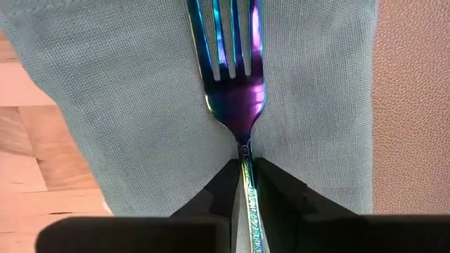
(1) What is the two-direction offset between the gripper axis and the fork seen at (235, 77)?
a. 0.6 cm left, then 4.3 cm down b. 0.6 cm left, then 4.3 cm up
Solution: b.
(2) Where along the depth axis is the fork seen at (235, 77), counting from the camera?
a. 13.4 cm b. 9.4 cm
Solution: b.
